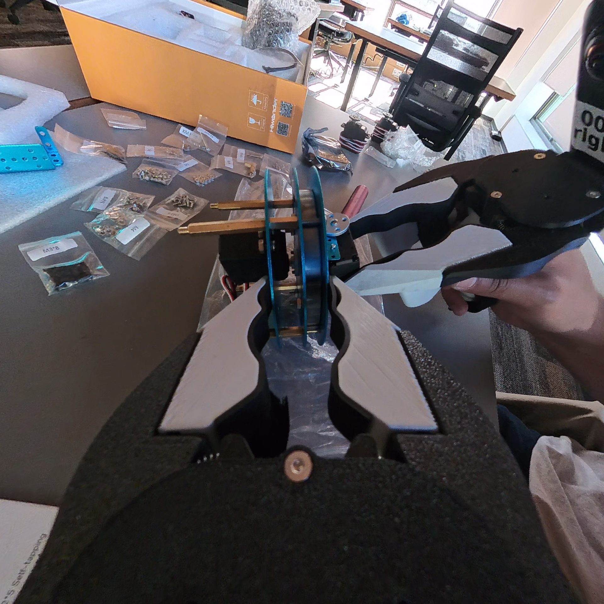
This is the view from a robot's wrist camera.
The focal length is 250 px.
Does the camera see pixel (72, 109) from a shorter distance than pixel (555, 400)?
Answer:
yes
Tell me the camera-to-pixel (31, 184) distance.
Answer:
9.2 inches
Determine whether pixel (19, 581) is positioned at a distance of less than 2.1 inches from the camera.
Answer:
no
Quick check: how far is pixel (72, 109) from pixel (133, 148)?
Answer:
4.3 inches
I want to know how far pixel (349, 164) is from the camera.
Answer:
15.7 inches
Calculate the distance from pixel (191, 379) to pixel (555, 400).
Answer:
24.4 inches
